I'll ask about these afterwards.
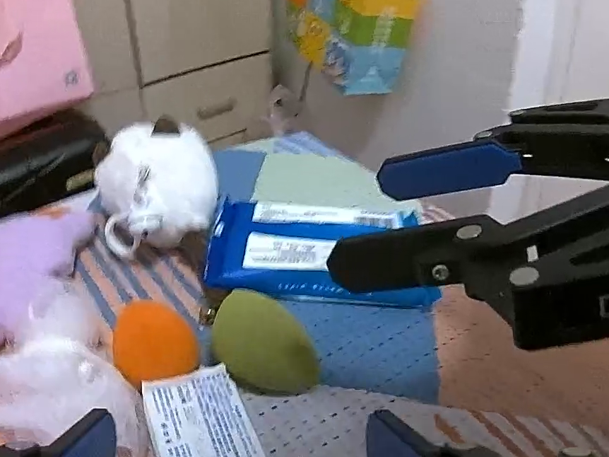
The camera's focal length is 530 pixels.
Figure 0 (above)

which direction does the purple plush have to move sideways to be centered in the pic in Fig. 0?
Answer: right
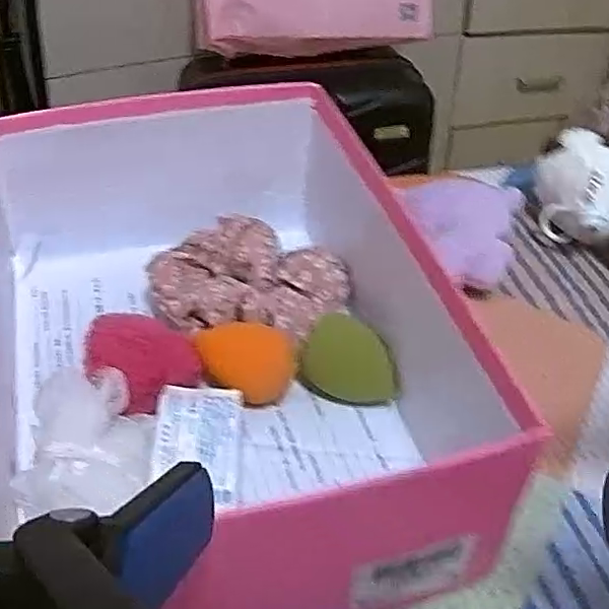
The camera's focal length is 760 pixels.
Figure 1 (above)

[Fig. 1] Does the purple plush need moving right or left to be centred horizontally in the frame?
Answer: left
